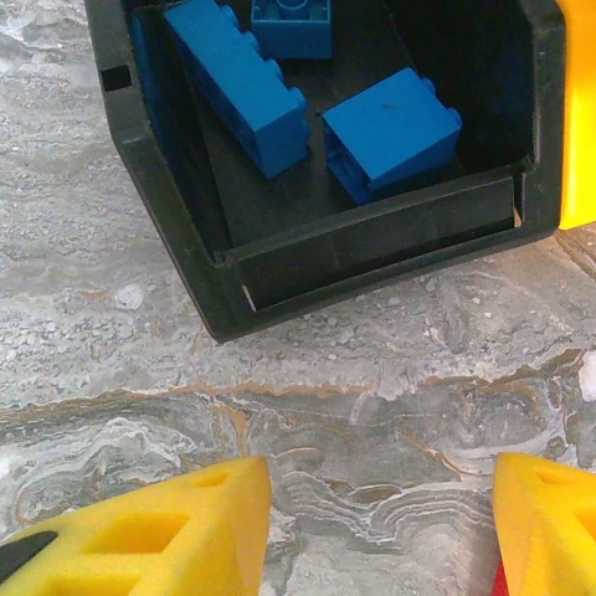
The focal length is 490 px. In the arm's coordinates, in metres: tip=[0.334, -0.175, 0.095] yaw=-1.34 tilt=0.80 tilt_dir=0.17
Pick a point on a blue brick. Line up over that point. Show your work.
Blue brick: pixel (392, 133)
Where the gripper would land: (365, 481)
Offset right in the image ≈ 0.008 m
Offset up in the image ≈ 0.113 m
Image right, in the arm's axes = (cos(yaw), sin(yaw)) = (cos(-1.34), sin(-1.34)) = (0.229, -0.973)
Image up, in the arm's axes = (-sin(yaw), cos(yaw)) = (0.973, 0.229)
Move = offset right · image right + offset up · image up = 0.008 · (0.229, -0.973) + 0.113 · (0.973, 0.229) = (0.112, 0.018) m
Target = tip + move = (0.334, -0.175) + (0.112, 0.018) = (0.446, -0.157) m
Length of the move = √(0.112² + 0.018²) = 0.113 m
Lined up already (within 0.02 m)? 0.113 ≥ 0.02, so no
